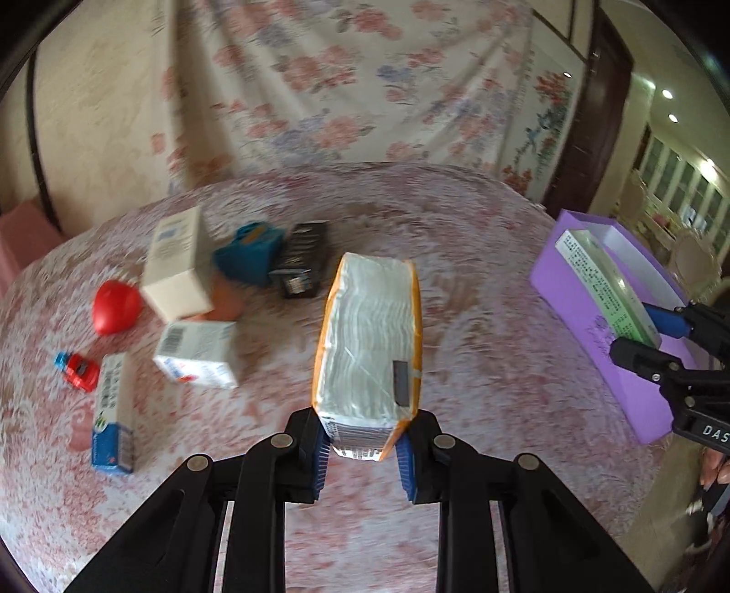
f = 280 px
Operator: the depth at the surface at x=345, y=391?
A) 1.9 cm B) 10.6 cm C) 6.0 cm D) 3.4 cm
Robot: C
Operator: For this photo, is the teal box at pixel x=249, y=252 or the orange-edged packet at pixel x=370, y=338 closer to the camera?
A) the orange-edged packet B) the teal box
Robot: A
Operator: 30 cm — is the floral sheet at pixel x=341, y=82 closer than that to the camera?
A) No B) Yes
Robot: A
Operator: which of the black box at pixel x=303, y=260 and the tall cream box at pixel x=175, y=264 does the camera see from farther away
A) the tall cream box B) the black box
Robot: B
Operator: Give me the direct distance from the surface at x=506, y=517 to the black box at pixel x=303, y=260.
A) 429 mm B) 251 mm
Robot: B
